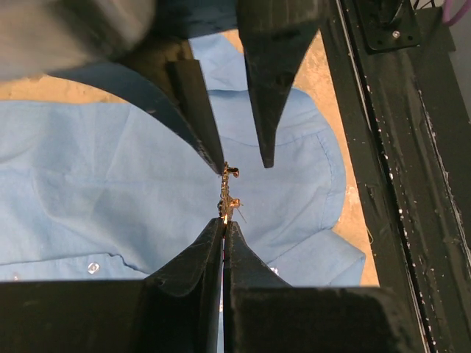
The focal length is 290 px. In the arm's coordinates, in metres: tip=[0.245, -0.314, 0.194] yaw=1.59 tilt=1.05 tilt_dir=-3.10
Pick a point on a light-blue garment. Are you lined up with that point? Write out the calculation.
Light-blue garment: pixel (105, 189)
Spot straight below the gripper: (236, 233)
Offset right in the image: about -0.148 m
Offset up in the image: about 0.048 m
Image right, in the arm's axes = (cos(yaw), sin(yaw)) = (cos(1.59), sin(1.59)) = (-0.019, 1.000)
Image up, in the arm's axes = (-sin(yaw), cos(yaw)) = (-1.000, -0.019)
Move = offset right * image right + offset up * image up = -0.148 * (-0.019, 1.000) + 0.048 * (-1.000, -0.019) = (-0.045, -0.149) m
Goal = tip + move = (0.245, -0.314) + (-0.045, -0.149) = (0.200, -0.463) m
Distance to move = sqrt((-0.045)^2 + (-0.149)^2) = 0.156 m
Lined up (within 0.02 m)? 0.156 >= 0.02, so no
